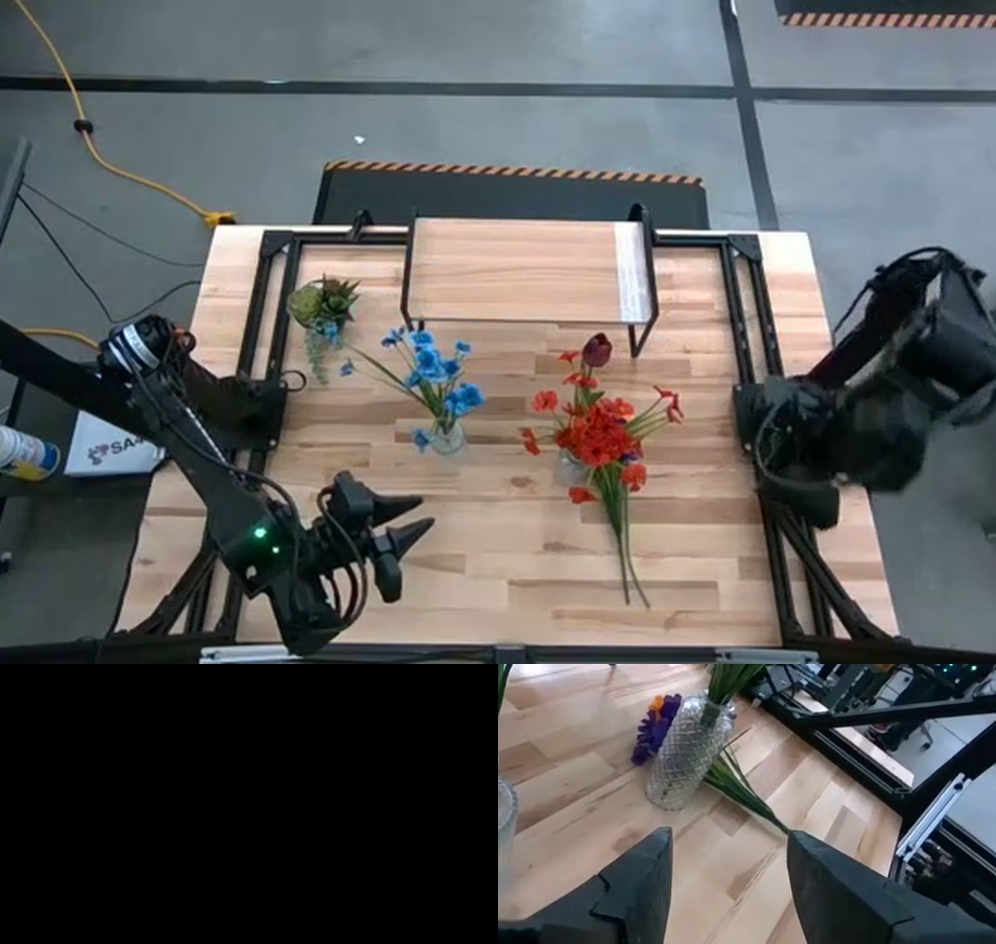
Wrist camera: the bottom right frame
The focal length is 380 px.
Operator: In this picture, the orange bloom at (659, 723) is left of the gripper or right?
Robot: left
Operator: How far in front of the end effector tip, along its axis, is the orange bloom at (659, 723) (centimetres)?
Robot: 33.1
